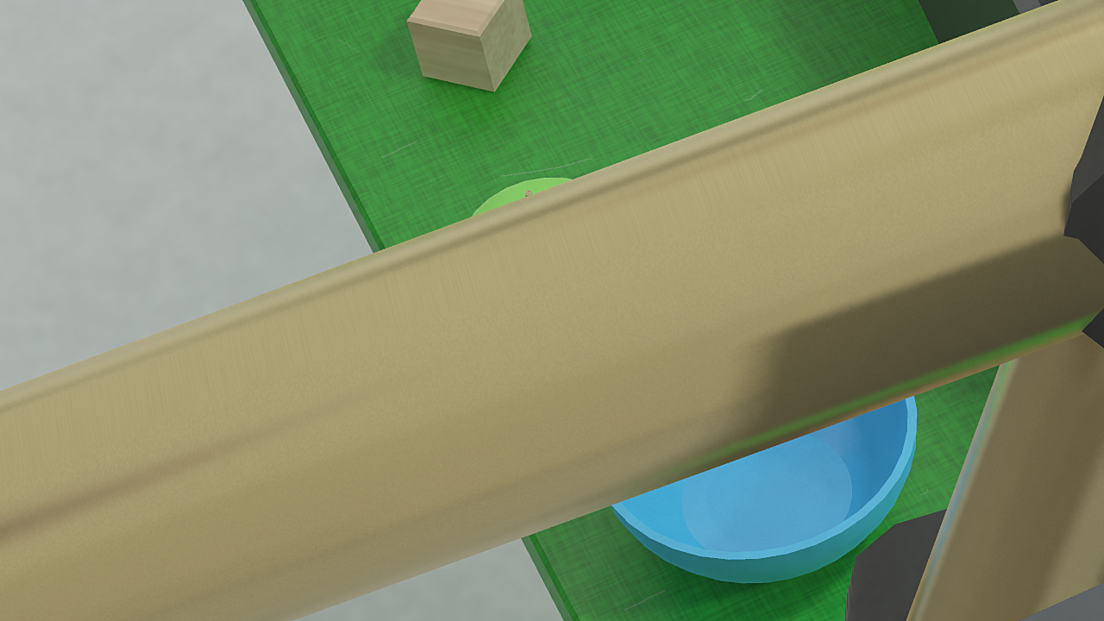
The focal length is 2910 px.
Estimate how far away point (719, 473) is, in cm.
101.1
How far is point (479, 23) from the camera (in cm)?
114.3
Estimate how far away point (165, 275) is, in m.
2.466
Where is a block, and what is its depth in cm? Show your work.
Position in the image: (469, 40)
Edge pixels: (414, 46), (524, 46)
Size in pixels = 524 - 414 = 110 px
Physical size ≈ 4.5 cm
Distance = focal length * physical size / size in pixels = 2910 * 4.5 / 110 = 119.0 cm
